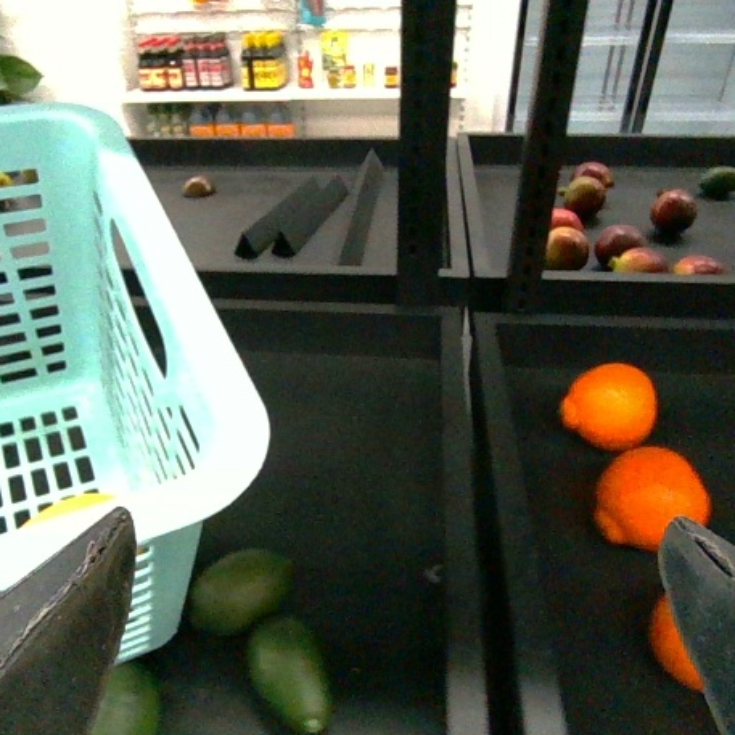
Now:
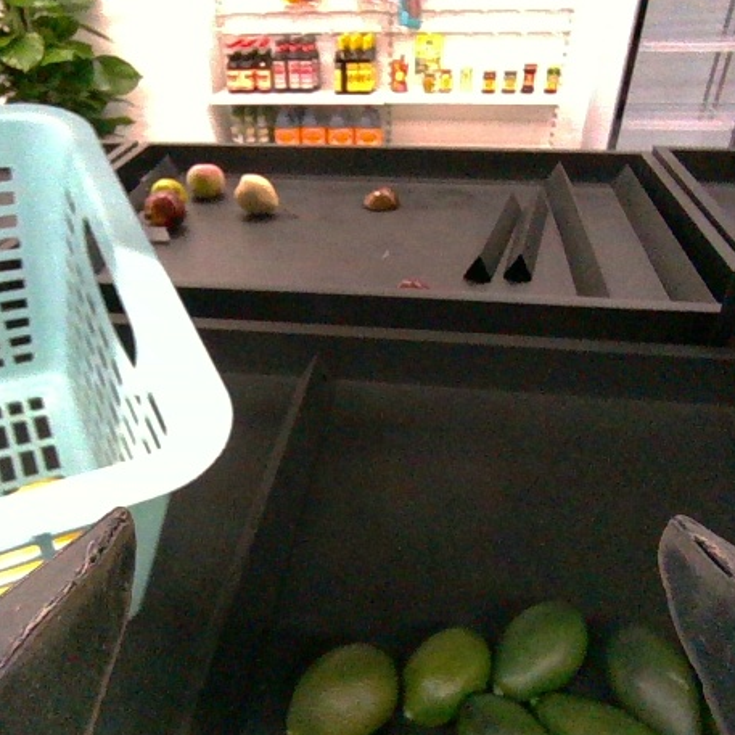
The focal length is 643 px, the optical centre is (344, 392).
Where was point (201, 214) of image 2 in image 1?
hidden
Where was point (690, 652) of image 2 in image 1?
on the gripper
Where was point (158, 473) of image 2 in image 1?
moved
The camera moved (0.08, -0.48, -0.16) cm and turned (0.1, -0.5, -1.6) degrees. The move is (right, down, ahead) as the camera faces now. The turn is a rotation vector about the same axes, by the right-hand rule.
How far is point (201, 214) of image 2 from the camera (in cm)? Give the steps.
Same point in image 1: hidden, so can't triangulate
Depth by eye ≈ 130.3 cm
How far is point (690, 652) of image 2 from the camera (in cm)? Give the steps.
Same point in image 1: it moves with the camera, so can't triangulate
Depth by eye ≈ 9.3 cm
